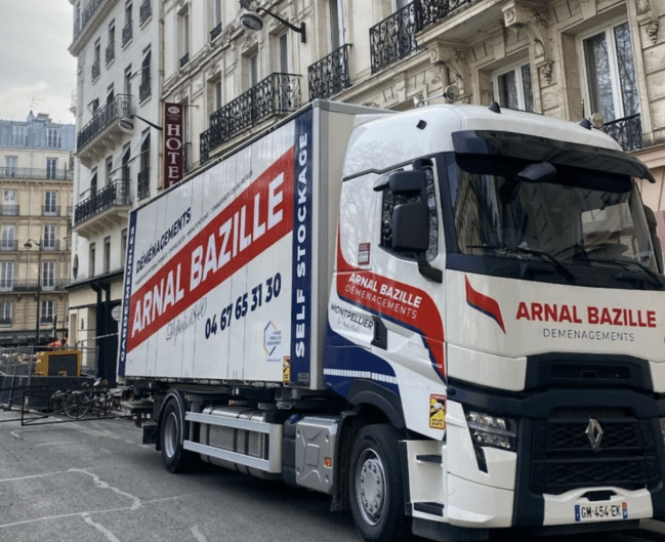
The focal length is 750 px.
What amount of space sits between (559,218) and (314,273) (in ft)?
7.67

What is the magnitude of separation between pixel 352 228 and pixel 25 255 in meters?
64.1

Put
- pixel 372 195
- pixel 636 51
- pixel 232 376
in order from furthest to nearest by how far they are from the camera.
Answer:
pixel 636 51 > pixel 232 376 > pixel 372 195

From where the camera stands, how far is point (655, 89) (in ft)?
32.9

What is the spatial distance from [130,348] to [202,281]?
3397 mm

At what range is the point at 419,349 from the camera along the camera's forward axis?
5628 millimetres

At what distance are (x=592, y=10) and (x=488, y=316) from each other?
7366 millimetres

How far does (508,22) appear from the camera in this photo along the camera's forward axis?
37.7ft

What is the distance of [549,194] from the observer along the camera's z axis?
19.0ft

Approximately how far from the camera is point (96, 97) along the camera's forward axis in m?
35.0

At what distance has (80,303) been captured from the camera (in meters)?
33.5

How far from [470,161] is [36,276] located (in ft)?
213

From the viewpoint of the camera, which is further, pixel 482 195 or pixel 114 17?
pixel 114 17

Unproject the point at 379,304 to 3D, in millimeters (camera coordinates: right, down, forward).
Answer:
(385, 276, 6101)

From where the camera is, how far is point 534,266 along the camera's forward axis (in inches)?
212

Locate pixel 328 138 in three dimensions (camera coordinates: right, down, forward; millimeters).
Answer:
(-39, -1256, 7126)

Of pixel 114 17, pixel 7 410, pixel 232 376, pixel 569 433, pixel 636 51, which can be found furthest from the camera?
pixel 114 17

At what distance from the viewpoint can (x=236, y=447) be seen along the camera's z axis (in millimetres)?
8356

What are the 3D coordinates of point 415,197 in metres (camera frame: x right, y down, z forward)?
(0.65, -0.57, 5.83)

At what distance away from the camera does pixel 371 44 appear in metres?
15.4

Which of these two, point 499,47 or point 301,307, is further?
point 499,47

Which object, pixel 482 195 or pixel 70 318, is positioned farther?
pixel 70 318

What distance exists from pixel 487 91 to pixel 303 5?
23.3 feet
